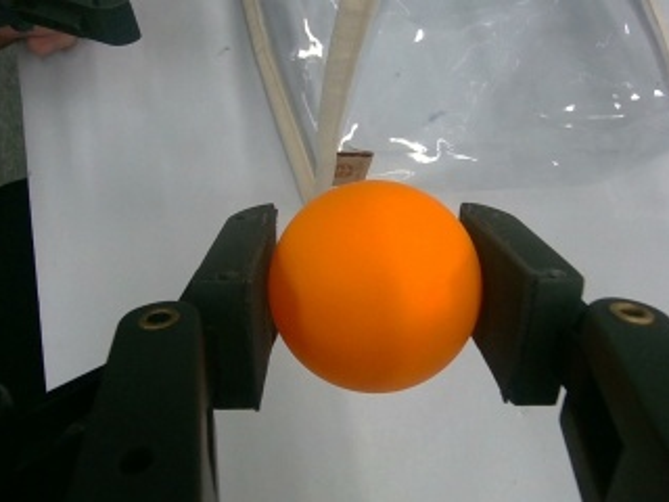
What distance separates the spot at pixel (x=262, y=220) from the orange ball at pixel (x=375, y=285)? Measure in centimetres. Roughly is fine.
3

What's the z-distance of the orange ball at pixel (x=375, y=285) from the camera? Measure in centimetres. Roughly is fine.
8

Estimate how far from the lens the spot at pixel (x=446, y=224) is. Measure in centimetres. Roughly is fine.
9

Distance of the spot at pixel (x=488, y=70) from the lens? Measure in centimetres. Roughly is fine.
28

